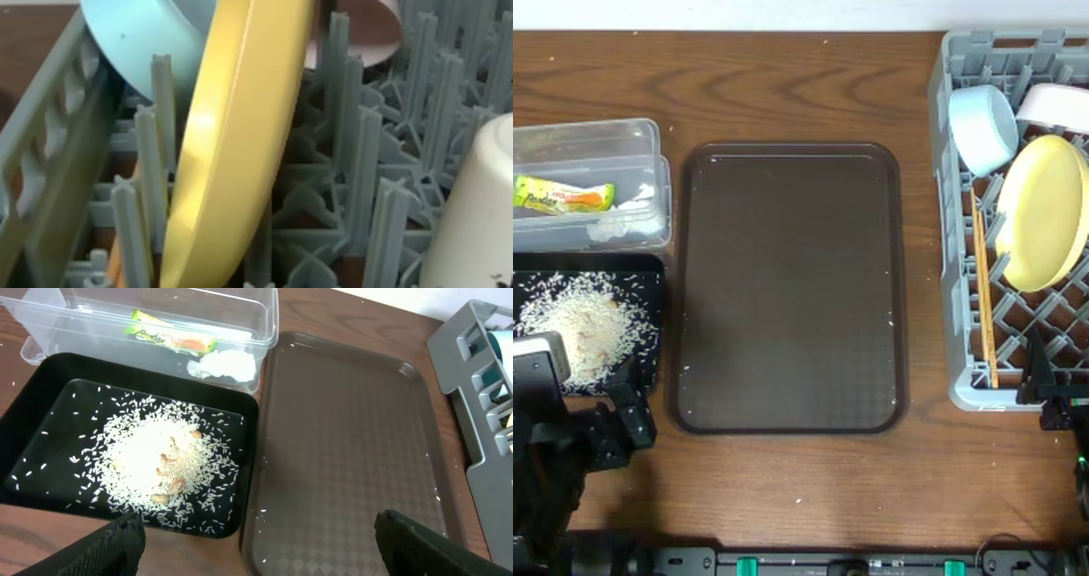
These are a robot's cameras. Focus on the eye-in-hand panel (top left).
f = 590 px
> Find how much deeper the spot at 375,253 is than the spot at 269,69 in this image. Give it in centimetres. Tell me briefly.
Around 8.4 cm, I think.
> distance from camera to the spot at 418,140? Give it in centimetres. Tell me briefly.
Looks like 39.0 cm.
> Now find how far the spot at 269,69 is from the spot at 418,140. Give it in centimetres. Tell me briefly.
~24.0 cm
